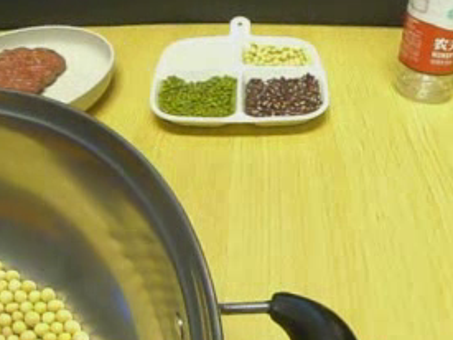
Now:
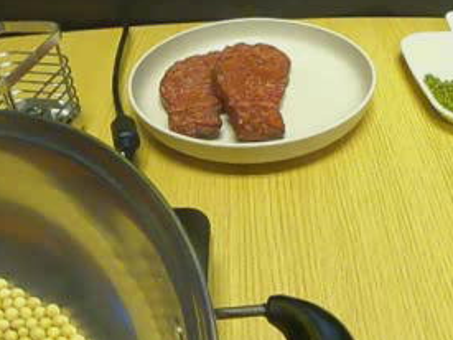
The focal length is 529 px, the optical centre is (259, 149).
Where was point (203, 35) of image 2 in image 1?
[2, 41]
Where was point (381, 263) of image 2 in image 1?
hidden
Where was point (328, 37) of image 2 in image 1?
[98, 41]
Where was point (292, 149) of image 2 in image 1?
hidden
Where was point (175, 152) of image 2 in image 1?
out of view
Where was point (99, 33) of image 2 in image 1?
out of view
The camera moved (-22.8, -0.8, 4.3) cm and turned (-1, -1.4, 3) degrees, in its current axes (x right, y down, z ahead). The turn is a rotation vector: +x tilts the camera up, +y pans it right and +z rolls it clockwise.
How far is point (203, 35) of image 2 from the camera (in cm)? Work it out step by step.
Match in image 1: (2, 41)
Lens distortion: too large to triangulate
Depth by eye: about 50.0 cm
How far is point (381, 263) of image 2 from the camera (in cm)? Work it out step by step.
Match in image 1: hidden, so can't triangulate
Depth by eye: about 31.2 cm
